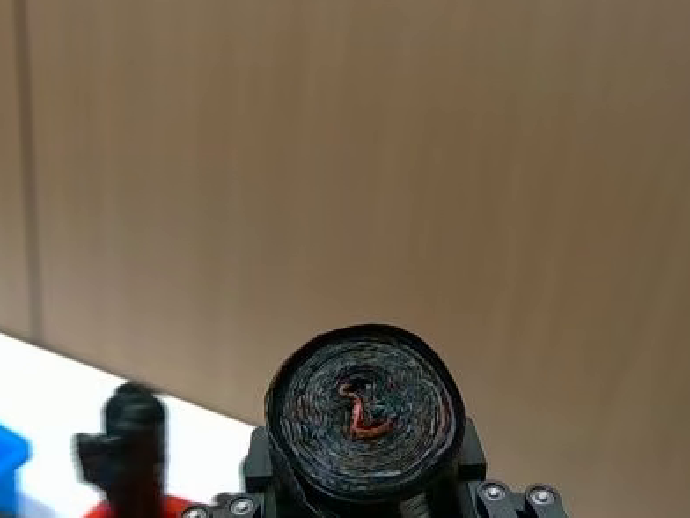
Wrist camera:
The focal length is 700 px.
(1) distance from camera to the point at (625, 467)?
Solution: 52.7 cm
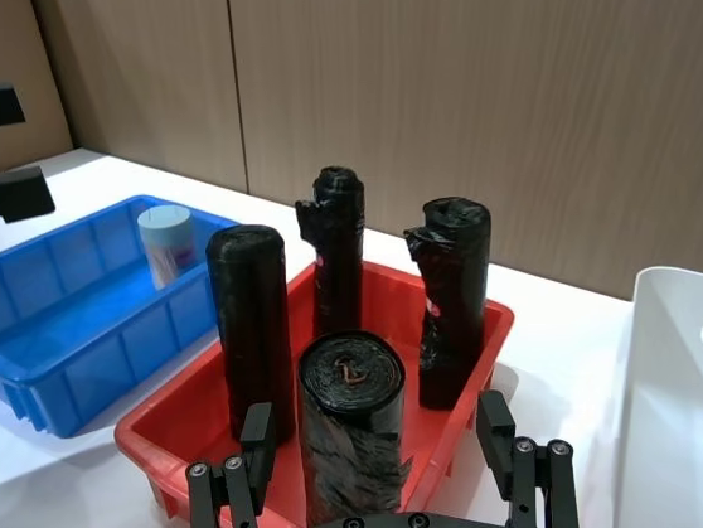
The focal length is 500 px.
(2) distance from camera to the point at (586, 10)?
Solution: 42.3 cm
